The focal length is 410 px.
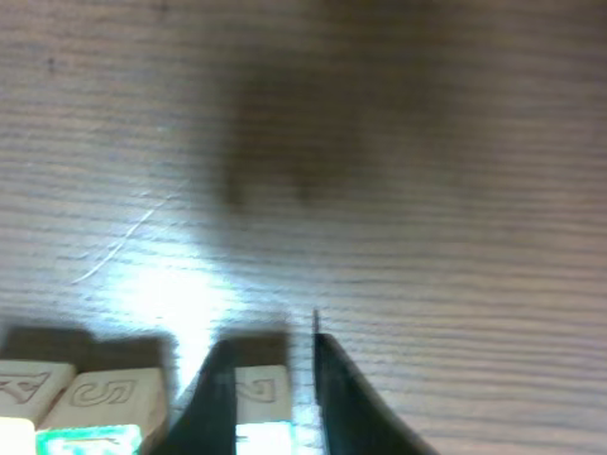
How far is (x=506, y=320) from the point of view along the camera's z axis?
0.153 m

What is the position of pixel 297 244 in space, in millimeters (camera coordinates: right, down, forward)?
(-2, 6, 138)

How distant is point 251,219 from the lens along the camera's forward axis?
0.135 metres

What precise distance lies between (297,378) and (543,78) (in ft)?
0.423

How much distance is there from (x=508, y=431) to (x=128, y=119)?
17.7 cm

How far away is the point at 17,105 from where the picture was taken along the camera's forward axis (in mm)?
119

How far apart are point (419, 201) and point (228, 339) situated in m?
0.080

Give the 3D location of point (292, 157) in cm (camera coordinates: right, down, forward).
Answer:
(-0.4, -2.3, 13.2)

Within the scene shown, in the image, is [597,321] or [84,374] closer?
[84,374]

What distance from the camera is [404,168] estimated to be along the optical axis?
0.137m

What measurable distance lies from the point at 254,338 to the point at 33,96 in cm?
10.6

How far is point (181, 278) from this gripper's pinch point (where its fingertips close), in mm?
55

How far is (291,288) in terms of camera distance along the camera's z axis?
5.55 inches

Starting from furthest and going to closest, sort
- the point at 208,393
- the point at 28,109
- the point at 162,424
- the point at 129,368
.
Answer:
the point at 129,368 > the point at 28,109 > the point at 208,393 > the point at 162,424

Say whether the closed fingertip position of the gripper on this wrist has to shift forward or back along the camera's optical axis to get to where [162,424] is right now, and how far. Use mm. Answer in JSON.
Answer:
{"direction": "back", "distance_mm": 34}

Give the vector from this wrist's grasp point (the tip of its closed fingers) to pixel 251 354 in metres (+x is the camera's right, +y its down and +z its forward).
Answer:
(-0.010, 0.010, 0.050)

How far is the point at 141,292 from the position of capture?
135 millimetres

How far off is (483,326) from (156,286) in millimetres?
116

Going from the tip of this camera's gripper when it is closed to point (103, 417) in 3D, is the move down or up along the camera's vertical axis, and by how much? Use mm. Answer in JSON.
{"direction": "down", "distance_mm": 21}

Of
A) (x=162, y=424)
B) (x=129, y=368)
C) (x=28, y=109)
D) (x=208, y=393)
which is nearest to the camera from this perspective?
(x=162, y=424)

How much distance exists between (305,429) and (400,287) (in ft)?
0.209

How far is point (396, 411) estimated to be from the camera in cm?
6.4

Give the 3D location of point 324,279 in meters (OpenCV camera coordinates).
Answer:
(0.007, 0.018, 0.142)

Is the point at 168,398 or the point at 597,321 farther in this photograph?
the point at 597,321

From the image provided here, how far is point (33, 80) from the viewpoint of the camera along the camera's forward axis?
11.8 cm

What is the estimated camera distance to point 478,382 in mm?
156
